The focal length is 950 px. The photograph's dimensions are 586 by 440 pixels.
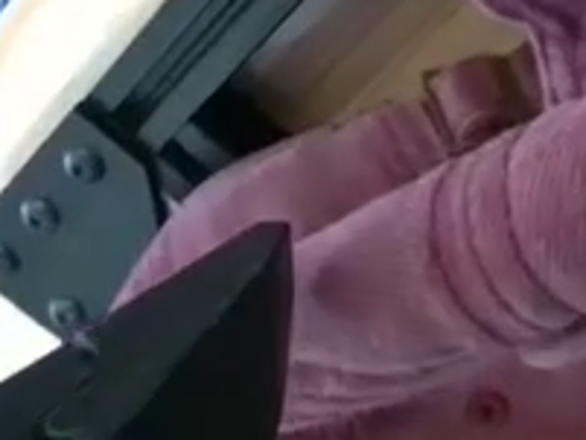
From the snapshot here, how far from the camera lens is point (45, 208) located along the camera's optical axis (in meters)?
0.223

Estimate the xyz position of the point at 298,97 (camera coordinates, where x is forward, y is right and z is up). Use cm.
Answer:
(21.7, 0.2, 2.8)

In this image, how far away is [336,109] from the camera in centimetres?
21.5

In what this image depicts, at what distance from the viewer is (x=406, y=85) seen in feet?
0.674

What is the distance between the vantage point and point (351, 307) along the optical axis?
0.108 meters

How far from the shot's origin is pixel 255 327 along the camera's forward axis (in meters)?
0.091

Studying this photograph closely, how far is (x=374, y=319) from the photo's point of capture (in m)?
0.107

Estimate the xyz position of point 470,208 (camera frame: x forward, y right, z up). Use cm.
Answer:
(9.8, 1.9, 0.1)

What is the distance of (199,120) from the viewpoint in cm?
21.5

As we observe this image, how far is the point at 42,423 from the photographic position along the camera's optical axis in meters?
0.066

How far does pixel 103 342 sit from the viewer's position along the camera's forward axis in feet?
0.258

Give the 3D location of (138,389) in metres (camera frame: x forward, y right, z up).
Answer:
(0.070, -0.010, -0.012)
